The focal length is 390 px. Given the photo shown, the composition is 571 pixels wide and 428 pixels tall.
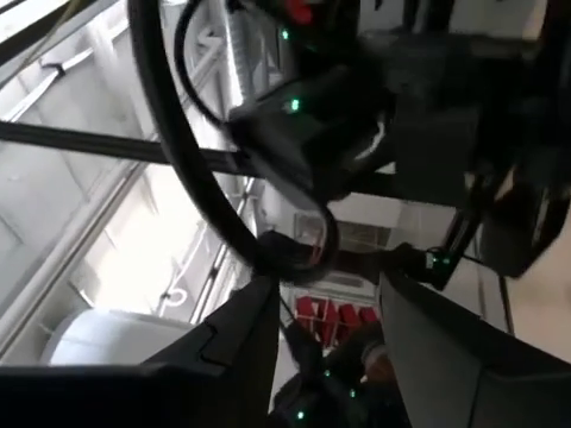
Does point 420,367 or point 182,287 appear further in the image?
point 182,287

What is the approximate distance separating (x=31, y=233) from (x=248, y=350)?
2767 millimetres

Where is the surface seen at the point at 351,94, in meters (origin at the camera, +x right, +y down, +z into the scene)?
(0.031, -0.056, 0.181)

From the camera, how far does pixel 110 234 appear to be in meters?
2.968

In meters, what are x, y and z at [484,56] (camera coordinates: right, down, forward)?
(0.085, -0.067, 0.161)

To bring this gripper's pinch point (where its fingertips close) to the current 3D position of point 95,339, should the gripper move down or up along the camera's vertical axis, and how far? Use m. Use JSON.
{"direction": "down", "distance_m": 0.790}

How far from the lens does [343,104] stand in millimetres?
183

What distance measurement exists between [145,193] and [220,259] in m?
0.950

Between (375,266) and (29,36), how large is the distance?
1435mm

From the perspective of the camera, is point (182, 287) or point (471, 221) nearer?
point (471, 221)

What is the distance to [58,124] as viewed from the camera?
240.4 cm

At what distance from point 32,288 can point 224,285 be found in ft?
5.751

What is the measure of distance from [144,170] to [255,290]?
3.288m

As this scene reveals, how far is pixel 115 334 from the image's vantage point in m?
2.533

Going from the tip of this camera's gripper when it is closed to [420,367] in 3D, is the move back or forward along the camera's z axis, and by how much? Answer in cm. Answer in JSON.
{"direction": "back", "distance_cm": 3.0}

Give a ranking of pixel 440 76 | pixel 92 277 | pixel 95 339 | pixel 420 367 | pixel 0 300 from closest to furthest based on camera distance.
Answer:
pixel 420 367 → pixel 440 76 → pixel 0 300 → pixel 95 339 → pixel 92 277

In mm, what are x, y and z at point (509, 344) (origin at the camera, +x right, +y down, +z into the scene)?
(37, 22, 62)

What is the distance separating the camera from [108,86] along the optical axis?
8.777 ft

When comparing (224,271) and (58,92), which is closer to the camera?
(58,92)

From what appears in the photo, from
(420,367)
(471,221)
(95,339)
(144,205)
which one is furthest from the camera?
(144,205)

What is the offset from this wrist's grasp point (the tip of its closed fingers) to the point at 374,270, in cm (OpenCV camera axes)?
(16.3, 9.4, 65.4)

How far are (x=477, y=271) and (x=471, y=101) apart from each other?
1.773ft

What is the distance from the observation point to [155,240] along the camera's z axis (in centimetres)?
348.3

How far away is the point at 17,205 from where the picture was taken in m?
2.252

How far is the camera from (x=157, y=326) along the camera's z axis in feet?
8.582

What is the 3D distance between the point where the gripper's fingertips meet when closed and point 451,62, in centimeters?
10.9

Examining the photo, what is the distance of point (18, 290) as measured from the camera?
231.5 cm
